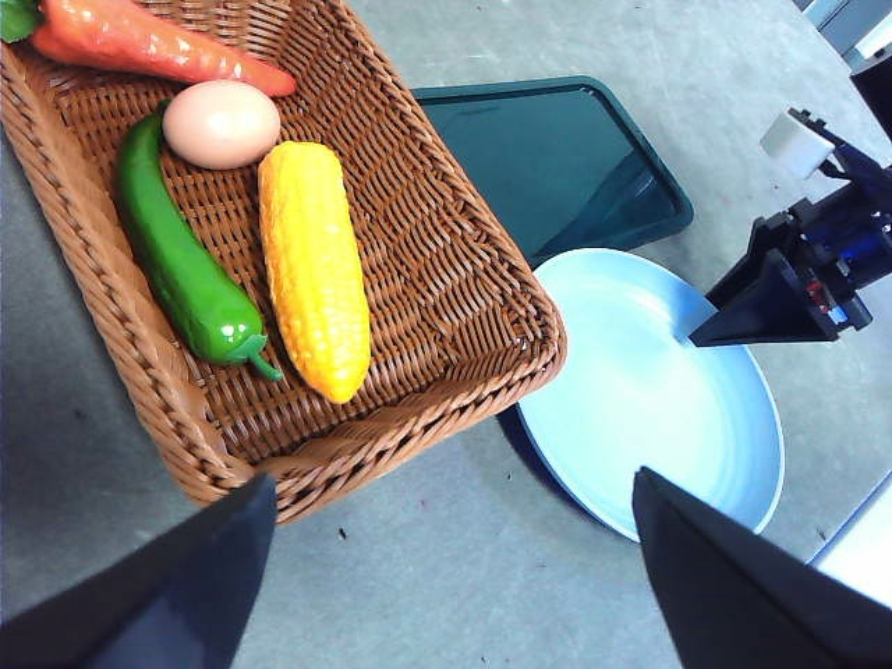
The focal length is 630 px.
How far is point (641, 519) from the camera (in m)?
0.12
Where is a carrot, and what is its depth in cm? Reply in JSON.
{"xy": [155, 46], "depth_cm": 31.4}
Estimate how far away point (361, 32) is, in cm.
37.6
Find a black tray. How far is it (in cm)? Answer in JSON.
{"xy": [558, 159], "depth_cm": 49.4}
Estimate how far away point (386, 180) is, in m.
0.37
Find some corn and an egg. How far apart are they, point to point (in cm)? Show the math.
Corn: at (315, 266), depth ≈ 29.3 cm
Egg: at (220, 123), depth ≈ 31.9 cm
Offset across the image ≈ 9.1 cm
Depth offset = 31.9 − 29.3 = 2.6 cm
Total distance = √(offset across the image² + depth offset²) = √(9.1² + 2.6²) = 9.5 cm
